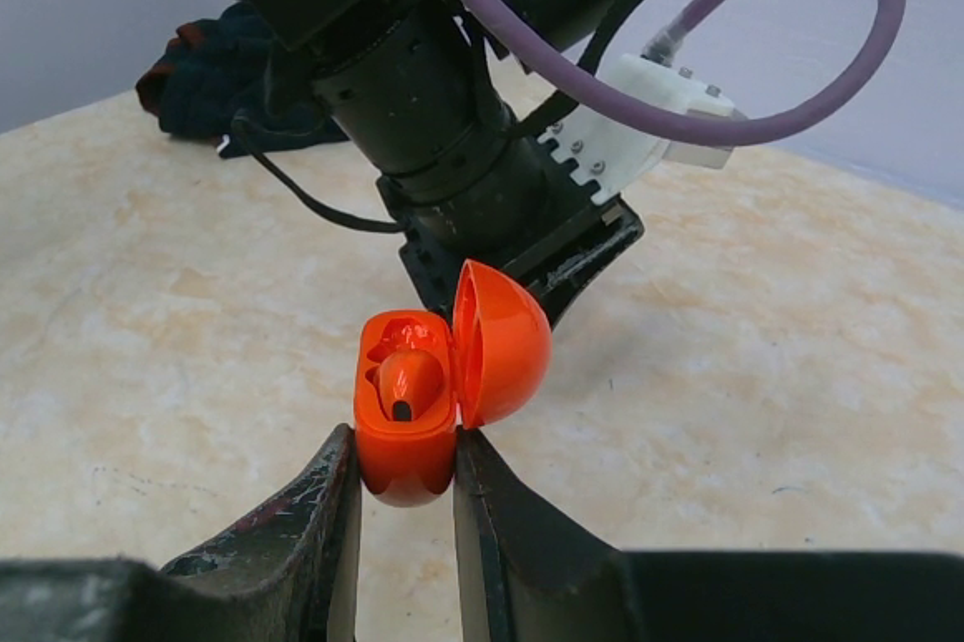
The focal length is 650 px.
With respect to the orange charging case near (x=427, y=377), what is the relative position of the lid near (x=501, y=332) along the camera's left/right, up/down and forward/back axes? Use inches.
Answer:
right 0.5 / up 0.3 / back 0.2
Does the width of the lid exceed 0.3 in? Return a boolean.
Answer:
True
